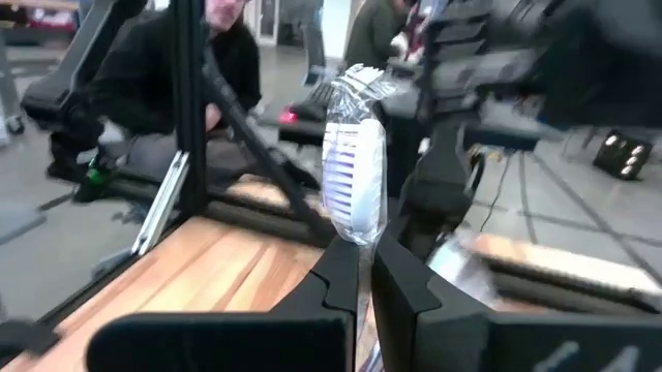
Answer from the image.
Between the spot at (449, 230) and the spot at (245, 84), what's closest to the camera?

The spot at (449, 230).

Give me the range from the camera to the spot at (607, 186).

357.7 cm.

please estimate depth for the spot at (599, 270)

55.8 cm.

